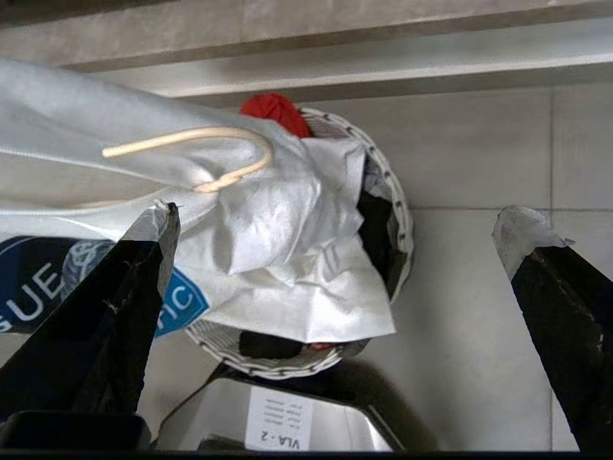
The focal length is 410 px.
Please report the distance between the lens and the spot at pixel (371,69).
approximately 768 millimetres

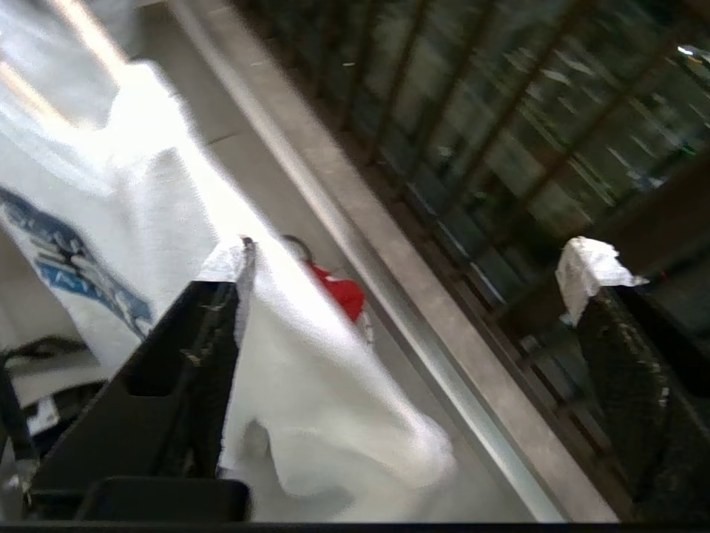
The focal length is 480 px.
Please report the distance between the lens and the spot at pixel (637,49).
approximately 604 millimetres

